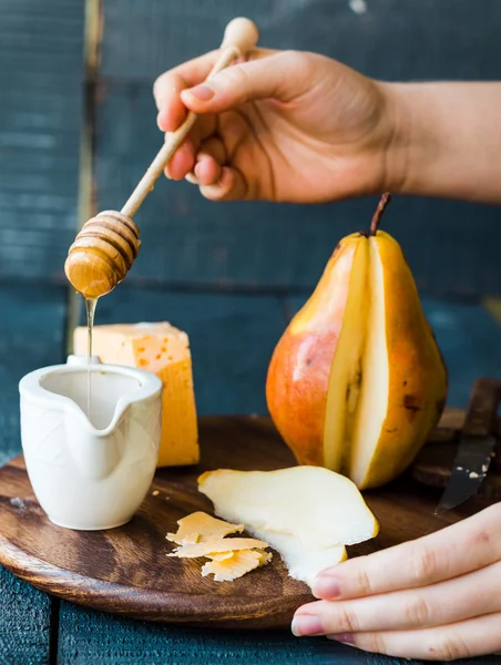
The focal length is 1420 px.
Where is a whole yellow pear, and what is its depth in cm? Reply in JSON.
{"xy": [359, 366], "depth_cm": 63.6}
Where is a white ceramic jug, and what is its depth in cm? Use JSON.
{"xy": [92, 447], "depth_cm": 56.7}
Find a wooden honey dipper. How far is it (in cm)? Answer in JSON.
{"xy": [120, 228], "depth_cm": 59.2}
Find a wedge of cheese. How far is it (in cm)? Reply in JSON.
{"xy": [166, 367], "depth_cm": 65.5}
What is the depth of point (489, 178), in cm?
85.0
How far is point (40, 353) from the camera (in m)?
0.905
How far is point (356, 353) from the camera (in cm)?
63.5
